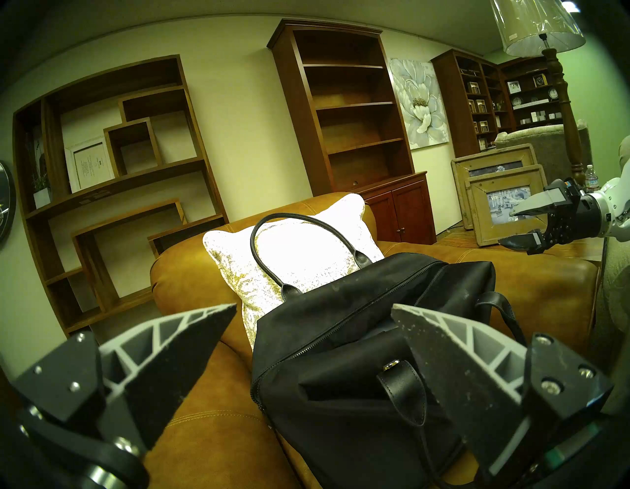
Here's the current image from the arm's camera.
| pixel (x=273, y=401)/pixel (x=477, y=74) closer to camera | pixel (x=273, y=401) |
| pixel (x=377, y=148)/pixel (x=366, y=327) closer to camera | pixel (x=366, y=327) |
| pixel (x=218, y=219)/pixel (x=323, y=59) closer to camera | pixel (x=218, y=219) |
